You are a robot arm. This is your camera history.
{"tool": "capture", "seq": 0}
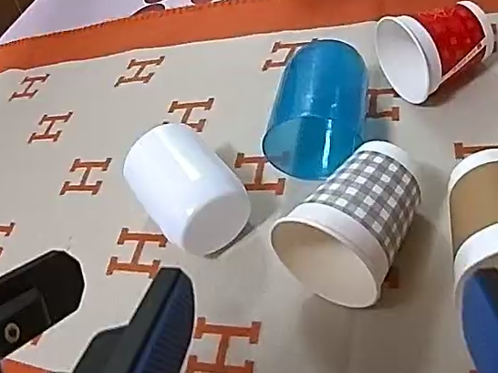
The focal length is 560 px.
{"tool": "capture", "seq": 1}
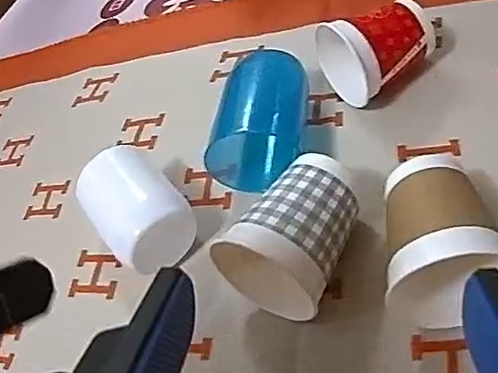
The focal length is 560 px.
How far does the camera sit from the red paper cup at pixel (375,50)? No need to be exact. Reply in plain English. 41 centimeters or so.
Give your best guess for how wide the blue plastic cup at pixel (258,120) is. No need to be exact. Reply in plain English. Maybe 7 centimeters.
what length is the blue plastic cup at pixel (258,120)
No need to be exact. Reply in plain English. Best guess, 11 centimeters.
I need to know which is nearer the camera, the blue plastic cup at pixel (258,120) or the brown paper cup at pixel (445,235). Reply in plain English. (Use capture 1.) That's the brown paper cup.
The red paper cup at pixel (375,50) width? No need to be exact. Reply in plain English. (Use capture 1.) Looks like 6 centimeters.
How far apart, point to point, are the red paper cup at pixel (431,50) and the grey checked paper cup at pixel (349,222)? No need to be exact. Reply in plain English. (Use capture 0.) Around 17 centimeters.
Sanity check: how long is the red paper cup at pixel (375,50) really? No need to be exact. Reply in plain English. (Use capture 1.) around 10 centimeters
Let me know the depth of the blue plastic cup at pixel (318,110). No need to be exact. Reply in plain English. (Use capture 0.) The blue plastic cup at pixel (318,110) sits about 38 centimeters away.
